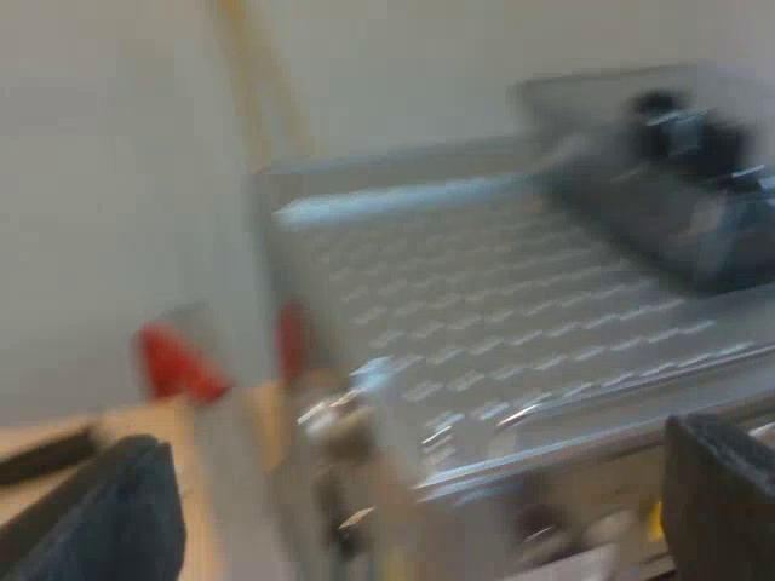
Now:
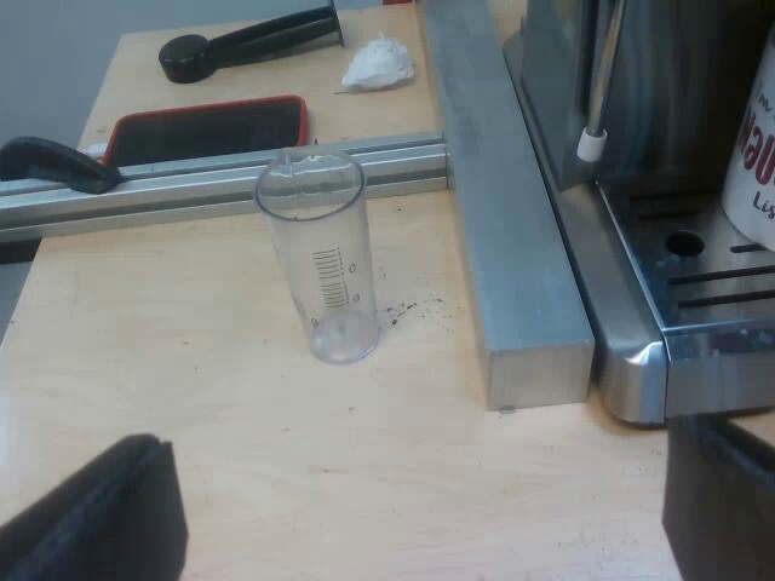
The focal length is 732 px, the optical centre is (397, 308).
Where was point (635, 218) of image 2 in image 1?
out of view
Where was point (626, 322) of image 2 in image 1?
out of view
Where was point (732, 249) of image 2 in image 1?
out of view
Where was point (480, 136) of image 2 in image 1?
out of view
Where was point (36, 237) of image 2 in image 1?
out of view
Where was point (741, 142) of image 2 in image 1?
out of view
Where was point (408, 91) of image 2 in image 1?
hidden
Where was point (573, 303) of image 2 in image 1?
out of view
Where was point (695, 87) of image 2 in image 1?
out of view
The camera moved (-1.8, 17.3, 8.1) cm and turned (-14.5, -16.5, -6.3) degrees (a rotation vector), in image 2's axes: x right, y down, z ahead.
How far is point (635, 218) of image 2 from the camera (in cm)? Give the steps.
Same point in image 1: out of view, so can't triangulate
Depth ≈ 38.9 cm
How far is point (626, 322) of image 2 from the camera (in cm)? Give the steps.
Same point in image 1: out of view, so can't triangulate
Depth ≈ 34.6 cm
